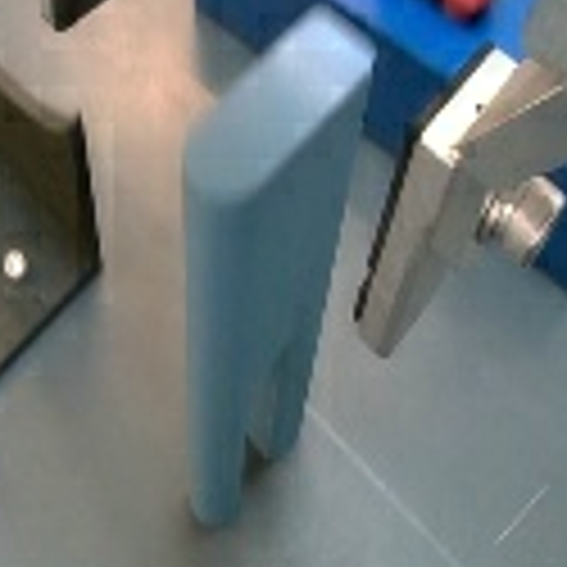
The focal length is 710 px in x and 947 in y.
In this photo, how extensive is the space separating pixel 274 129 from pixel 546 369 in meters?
0.204

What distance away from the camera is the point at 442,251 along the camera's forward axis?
114mm

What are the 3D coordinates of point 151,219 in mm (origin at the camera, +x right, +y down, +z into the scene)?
(-63, -23, 335)

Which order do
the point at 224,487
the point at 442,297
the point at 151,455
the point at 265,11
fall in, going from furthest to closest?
the point at 265,11, the point at 442,297, the point at 151,455, the point at 224,487

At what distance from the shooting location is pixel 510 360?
322mm

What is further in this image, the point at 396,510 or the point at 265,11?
the point at 265,11

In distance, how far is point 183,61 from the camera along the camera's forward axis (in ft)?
1.258

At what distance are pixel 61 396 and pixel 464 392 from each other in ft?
0.557

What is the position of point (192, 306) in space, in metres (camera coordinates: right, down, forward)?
(-0.024, 0.004, 0.183)

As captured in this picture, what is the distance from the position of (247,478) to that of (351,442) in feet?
0.146

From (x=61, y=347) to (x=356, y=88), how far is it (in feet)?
0.594

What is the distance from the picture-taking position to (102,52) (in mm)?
381

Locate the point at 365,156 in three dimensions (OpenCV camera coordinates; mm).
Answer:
(40, -48, 365)

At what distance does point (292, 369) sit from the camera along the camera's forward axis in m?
0.249

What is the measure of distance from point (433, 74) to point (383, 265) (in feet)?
0.723

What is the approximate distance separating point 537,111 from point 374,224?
0.248 m

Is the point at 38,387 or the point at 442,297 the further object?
the point at 442,297

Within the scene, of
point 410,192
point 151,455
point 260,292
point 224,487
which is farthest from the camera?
point 151,455

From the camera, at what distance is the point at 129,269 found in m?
0.321

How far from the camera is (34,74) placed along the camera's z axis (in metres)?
0.369

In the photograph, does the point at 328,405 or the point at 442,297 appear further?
the point at 442,297

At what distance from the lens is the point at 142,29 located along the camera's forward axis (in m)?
0.391

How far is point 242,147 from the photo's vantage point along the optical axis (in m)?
0.158
